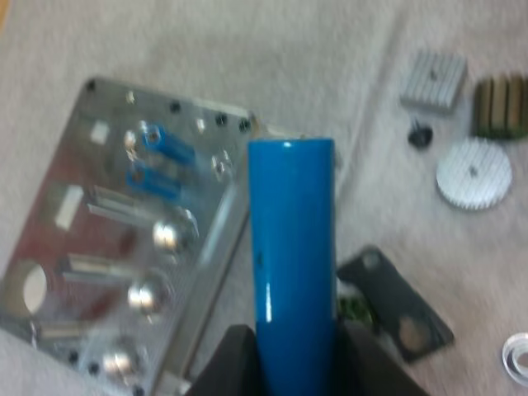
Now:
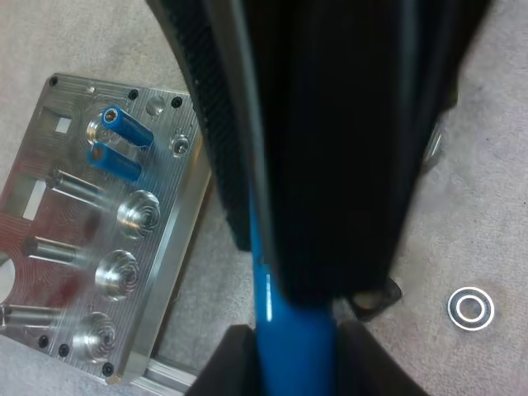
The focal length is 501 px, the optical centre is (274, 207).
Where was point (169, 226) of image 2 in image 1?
[206, 247]
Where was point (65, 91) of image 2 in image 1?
[103, 97]
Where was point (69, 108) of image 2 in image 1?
[107, 116]
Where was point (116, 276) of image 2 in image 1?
[150, 297]
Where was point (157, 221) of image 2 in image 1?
[195, 241]
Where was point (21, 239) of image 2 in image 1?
[53, 252]
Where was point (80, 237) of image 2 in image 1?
[115, 252]
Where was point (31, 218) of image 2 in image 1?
[65, 226]
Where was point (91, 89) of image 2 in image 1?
[131, 98]
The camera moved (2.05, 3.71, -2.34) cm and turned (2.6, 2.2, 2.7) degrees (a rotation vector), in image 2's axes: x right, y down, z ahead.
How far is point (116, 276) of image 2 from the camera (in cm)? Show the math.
Same point in image 1: (150, 297)
Lens distortion: small
Without the rotation = (150, 297) rotated by (-2.6, -2.2, -2.7) degrees = (133, 328)
Shift in y = 328 − 276 = 52 px
Pixels from centre = 328 − 207 = 121 px
Depth = (focal length × move down − pixels from centre × move ahead) ÷ shift = (501 × 3.71 − 121 × (-2.34)) ÷ 52 = (1858.71 − (-283.14)) ÷ 52 = 2141.85 ÷ 52 = 41.2 cm
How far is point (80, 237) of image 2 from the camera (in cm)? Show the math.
Same point in image 1: (115, 252)
Lens distortion: small
Without the rotation = (115, 252) rotated by (-2.6, -2.2, -2.7) degrees = (96, 284)
Shift in y = 284 − 237 = 47 px
Pixels from centre = 284 − 207 = 77 px
Depth = (focal length × move down − pixels from centre × move ahead) ÷ shift = (501 × 3.71 − 77 × (-2.34)) ÷ 47 = (1858.71 − (-180.18)) ÷ 47 = 2038.89 ÷ 47 = 43.4 cm
